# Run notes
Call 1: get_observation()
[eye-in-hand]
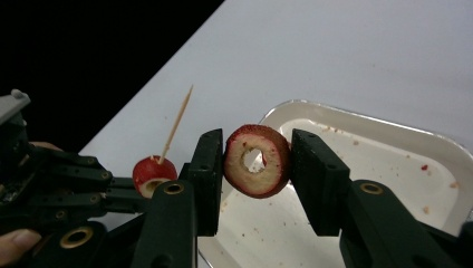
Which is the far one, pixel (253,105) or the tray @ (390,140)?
Pixel (253,105) lies farther out.
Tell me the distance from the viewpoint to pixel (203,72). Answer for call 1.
Roughly 15.3 inches from the viewpoint.
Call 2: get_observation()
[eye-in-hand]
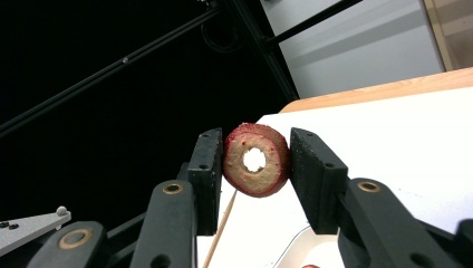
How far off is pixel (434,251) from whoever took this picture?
1.8 inches.
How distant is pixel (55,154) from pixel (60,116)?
~6.2 inches
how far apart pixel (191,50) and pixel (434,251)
Roughly 54.1 inches in a straight line.
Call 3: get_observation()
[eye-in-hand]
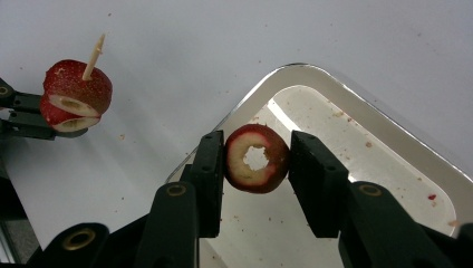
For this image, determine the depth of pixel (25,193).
Somewhere near 8.8 inches.
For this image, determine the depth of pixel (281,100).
Pixel (281,100) sits about 7.0 inches away.
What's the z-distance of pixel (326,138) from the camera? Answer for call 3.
Looks like 6.4 inches.
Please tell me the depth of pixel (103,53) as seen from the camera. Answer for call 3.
Maybe 9.3 inches.
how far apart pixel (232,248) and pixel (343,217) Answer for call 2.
Looks like 9.6 inches.
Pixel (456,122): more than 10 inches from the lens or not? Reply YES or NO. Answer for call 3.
NO
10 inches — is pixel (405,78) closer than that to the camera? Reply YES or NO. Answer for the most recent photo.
YES
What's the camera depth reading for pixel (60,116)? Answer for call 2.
Looks like 38.9 inches.
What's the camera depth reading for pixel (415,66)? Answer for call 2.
Its depth is about 52.4 inches.
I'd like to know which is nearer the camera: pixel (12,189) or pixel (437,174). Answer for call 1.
Going with pixel (437,174).
